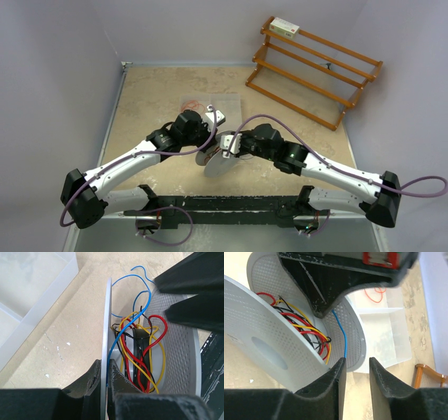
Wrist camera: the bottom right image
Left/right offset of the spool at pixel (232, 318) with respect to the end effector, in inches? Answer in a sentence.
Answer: The side-to-side move that centers the gripper on the spool at pixel (232, 318) is 4.9 inches to the left.
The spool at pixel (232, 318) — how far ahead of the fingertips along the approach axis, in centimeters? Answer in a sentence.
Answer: Counting only the direction the gripper points, the spool at pixel (232, 318) is ahead of the jaw tips by 3.8 centimeters.
